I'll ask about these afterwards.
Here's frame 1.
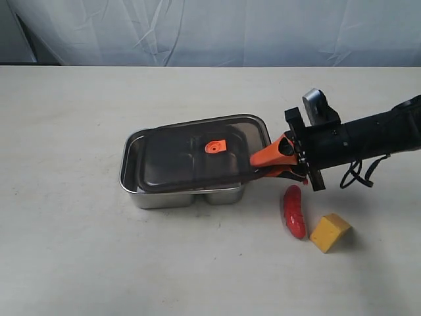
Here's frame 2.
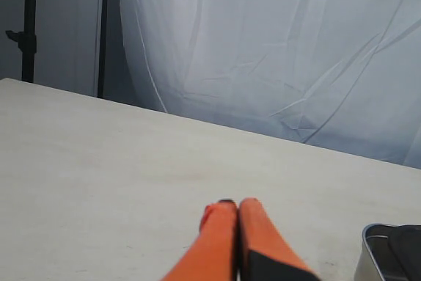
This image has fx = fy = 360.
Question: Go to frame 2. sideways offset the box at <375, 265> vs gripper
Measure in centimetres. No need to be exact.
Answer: That's 14 cm to the right.

